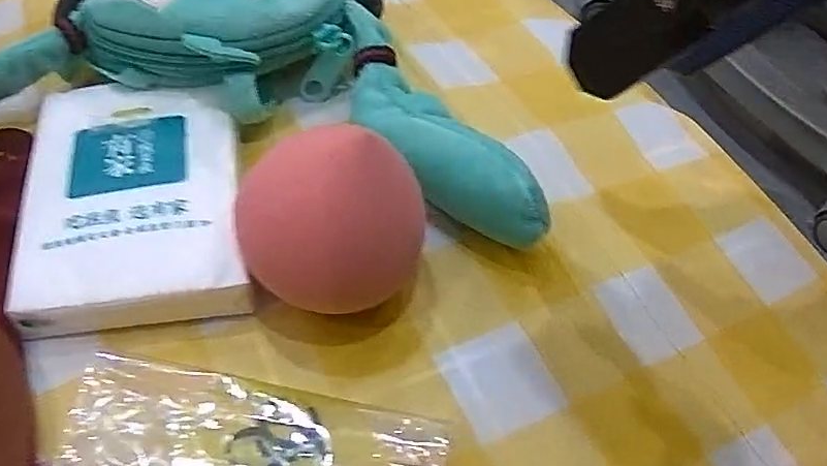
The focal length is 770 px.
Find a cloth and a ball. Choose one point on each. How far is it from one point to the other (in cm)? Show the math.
Cloth: at (667, 379), depth ≈ 20.3 cm
Ball: at (328, 211), depth ≈ 19.0 cm
Offset across the image ≈ 10.6 cm
Depth offset = 20.3 - 19.0 = 1.3 cm
Straight-line distance = √(offset across the image² + depth offset²) = √(10.6² + 1.3²) = 10.7 cm
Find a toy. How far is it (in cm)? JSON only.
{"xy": [254, 29], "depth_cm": 24.0}
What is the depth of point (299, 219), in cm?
19.2
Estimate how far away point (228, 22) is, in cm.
23.8
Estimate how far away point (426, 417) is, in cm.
20.1
